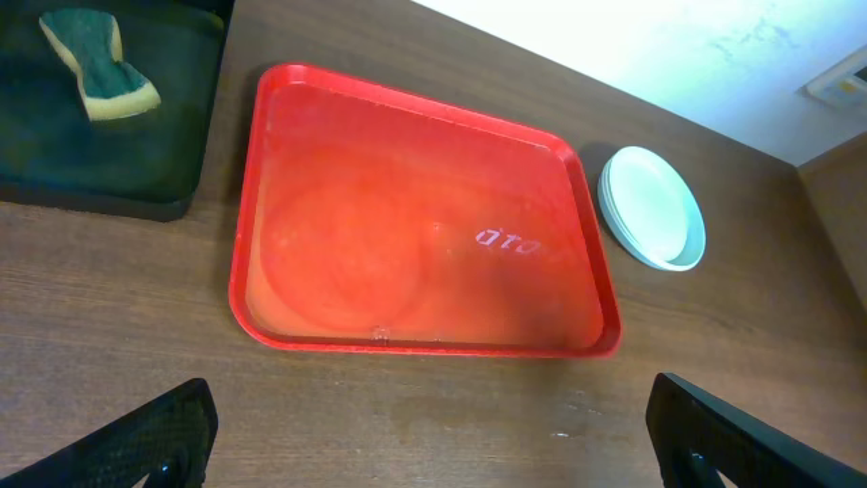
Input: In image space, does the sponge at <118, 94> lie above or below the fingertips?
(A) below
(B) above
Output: (B)
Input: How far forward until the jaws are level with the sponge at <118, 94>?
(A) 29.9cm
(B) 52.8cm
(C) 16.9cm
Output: (A)
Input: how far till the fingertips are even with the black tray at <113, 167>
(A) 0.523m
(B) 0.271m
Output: (B)
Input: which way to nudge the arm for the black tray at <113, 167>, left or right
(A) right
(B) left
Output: (B)
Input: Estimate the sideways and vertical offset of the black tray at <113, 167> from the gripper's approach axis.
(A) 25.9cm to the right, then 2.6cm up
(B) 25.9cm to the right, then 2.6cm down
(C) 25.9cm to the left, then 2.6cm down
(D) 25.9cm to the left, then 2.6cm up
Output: (C)
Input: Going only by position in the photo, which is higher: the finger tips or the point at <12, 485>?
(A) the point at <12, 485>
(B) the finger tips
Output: (B)
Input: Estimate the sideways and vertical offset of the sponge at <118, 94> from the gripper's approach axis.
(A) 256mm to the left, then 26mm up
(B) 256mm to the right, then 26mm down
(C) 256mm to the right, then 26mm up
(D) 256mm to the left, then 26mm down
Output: (A)
